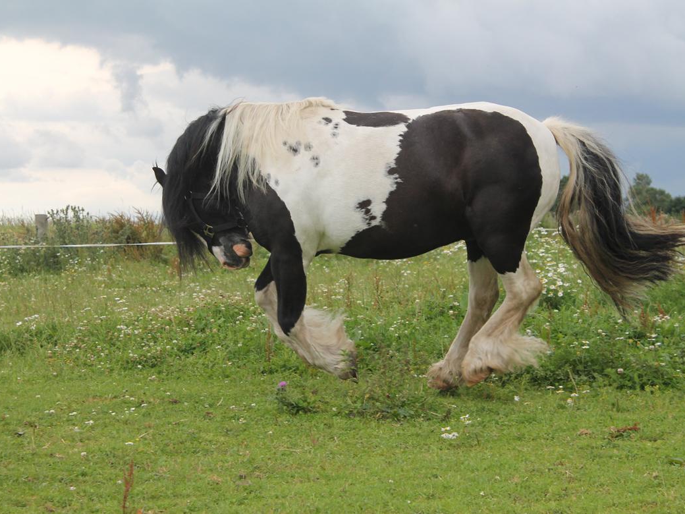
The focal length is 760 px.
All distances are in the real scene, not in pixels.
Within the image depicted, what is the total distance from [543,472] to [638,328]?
10.3 ft

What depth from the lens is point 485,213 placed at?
212 inches

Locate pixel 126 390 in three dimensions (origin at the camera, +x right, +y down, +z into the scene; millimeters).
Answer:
(-1782, 1102, 6308)

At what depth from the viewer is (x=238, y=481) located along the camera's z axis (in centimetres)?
412

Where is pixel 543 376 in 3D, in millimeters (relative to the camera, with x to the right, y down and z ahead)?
(1619, 965, 6128)

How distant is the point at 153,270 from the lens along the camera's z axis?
12.1 m

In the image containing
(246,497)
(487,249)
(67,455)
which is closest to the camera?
(246,497)

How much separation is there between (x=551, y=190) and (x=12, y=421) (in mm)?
4246

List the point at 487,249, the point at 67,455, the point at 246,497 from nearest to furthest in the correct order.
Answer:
the point at 246,497 < the point at 67,455 < the point at 487,249

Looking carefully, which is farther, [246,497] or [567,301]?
[567,301]

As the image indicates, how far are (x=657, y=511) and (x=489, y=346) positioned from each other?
80.4 inches

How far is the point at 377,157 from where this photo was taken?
5423 mm

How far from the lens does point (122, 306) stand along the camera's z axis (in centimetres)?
918

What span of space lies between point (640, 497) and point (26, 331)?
6.52 meters

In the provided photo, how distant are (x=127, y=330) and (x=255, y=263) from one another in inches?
173

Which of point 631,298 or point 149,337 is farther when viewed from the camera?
point 149,337

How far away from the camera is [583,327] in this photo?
6927 millimetres

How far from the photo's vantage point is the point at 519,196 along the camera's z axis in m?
5.42

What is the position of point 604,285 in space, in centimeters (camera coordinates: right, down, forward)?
(210, 22, 607)

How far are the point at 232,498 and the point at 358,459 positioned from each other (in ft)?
2.87

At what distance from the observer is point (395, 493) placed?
3.89 metres

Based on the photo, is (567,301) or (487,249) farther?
(567,301)

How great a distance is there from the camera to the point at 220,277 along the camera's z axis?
10917 millimetres
